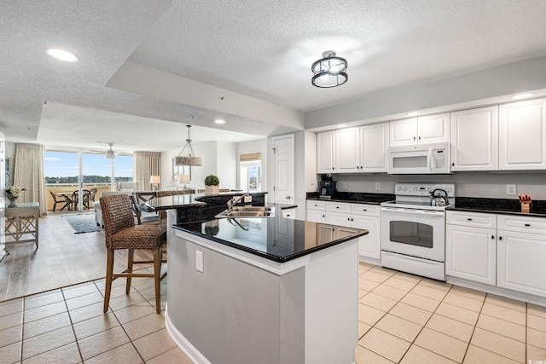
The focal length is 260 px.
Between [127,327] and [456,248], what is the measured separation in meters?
3.46

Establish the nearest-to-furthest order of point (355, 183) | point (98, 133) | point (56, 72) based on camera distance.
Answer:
1. point (56, 72)
2. point (355, 183)
3. point (98, 133)

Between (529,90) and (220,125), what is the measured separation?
3695 millimetres

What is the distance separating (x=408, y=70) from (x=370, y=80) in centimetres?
41

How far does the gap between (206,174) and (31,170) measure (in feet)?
17.7

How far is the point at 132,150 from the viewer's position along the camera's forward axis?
1031 centimetres

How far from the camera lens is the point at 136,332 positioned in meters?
2.07

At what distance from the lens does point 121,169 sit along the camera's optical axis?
1064 centimetres

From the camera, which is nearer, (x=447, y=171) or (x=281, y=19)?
(x=281, y=19)

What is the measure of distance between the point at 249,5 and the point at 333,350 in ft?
7.32

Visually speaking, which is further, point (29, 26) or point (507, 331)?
point (507, 331)

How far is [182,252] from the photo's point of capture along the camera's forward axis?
6.15ft

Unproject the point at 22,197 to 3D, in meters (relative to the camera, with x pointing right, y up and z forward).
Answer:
(-7.71, -0.47, 7.88)

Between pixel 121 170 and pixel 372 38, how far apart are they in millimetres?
11120

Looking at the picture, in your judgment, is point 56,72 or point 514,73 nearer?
point 56,72

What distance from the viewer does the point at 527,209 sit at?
2.78m

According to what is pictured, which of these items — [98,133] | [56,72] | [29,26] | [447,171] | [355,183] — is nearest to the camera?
[29,26]

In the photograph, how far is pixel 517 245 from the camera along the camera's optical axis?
2.58 meters

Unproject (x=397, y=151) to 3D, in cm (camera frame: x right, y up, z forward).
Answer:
(174, 43, 357)

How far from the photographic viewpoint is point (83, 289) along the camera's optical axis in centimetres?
286

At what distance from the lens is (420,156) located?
3381 millimetres

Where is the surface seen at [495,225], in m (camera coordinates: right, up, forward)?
(2.35, -0.46, 2.70)

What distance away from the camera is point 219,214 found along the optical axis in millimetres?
2469
